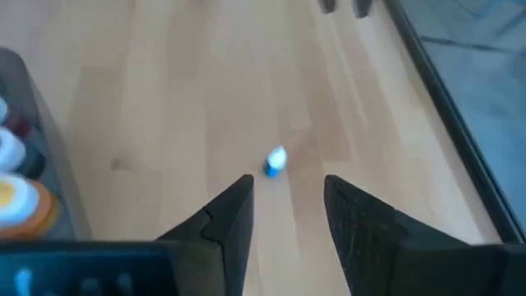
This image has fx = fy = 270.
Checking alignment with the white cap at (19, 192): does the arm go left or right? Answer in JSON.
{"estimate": "left"}
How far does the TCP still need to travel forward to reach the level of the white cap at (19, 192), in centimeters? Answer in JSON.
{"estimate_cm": 3.3}
